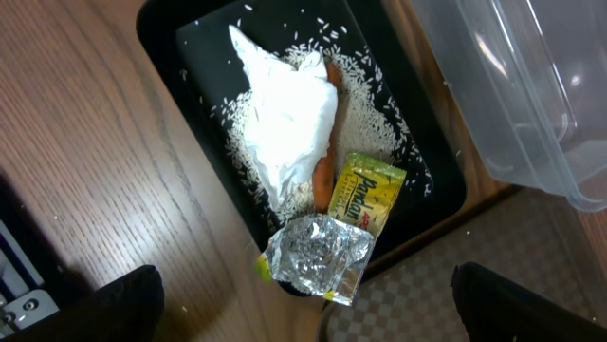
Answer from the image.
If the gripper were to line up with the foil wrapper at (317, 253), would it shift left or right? right
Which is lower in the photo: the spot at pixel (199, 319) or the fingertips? the spot at pixel (199, 319)
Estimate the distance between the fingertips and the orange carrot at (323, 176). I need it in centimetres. 18.2 centimeters
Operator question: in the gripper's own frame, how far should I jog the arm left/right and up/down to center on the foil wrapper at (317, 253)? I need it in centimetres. 1.0 centimeters right, 10.3 centimeters down
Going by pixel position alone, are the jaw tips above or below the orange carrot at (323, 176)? below
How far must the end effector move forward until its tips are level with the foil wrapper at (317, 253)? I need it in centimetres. 13.2 centimeters
